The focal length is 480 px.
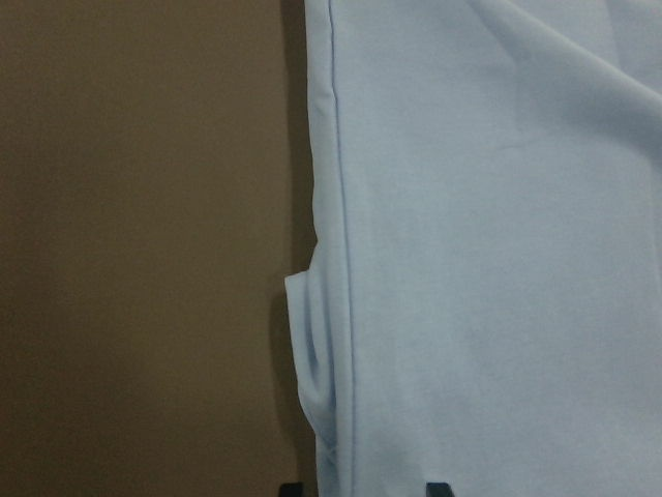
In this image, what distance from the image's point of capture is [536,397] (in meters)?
0.180

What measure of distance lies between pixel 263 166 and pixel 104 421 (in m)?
0.107

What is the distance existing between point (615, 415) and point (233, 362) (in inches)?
5.72

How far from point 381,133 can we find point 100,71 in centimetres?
11.5

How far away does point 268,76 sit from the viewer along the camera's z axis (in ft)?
0.655

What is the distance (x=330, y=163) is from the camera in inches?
7.45

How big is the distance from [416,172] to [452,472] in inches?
4.46

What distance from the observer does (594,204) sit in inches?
7.91

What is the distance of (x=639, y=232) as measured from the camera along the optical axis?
7.89 inches

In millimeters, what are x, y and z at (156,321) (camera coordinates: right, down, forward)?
(-62, 25, 172)

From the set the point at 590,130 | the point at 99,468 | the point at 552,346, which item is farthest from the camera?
the point at 590,130

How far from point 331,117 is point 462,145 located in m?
0.056

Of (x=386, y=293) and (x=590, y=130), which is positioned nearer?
(x=386, y=293)

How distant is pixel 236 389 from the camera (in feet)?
0.556

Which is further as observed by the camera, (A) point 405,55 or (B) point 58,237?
(A) point 405,55

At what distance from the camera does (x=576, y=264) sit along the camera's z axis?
19.4cm

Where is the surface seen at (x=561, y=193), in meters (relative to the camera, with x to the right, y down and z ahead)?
(0.096, -0.024, 0.201)

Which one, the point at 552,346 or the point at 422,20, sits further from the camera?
the point at 422,20

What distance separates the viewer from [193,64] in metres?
0.197

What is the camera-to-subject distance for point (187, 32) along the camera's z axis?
200mm

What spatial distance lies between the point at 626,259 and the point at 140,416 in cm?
19.6

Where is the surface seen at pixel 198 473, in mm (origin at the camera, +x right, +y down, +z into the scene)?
(-45, 75, 162)

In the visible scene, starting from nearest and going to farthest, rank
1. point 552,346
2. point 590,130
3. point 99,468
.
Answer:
1. point 99,468
2. point 552,346
3. point 590,130
